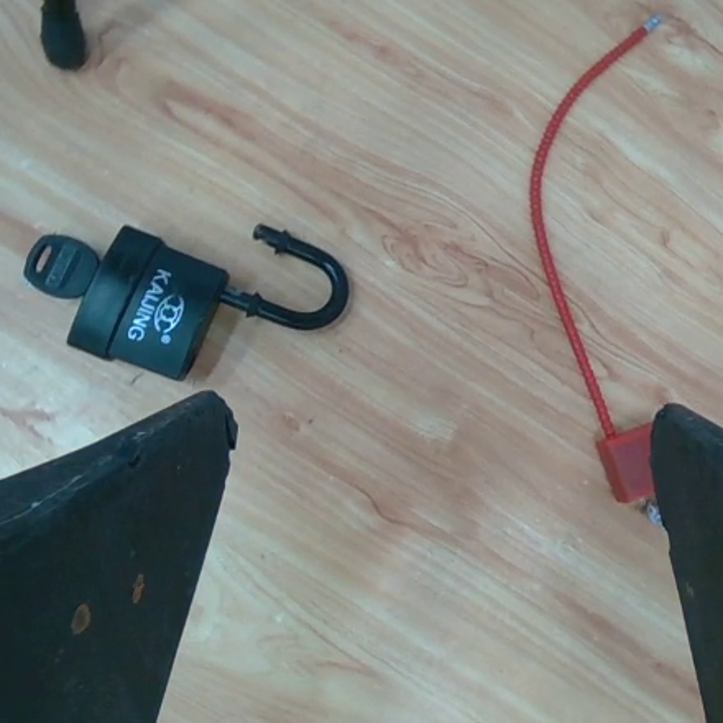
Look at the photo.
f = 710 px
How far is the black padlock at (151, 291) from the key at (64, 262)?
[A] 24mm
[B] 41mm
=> [B] 41mm
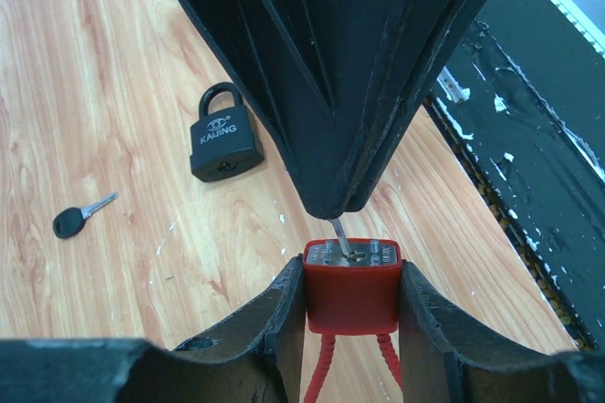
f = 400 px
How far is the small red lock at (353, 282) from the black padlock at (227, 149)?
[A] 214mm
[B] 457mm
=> [A] 214mm
